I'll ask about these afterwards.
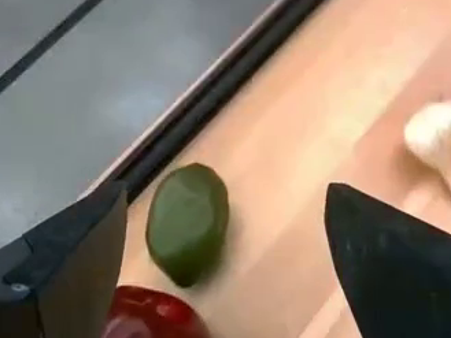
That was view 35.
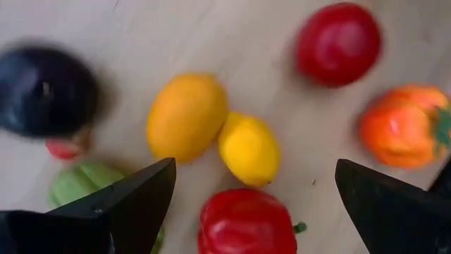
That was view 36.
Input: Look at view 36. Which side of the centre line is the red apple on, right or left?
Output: right
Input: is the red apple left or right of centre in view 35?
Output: left
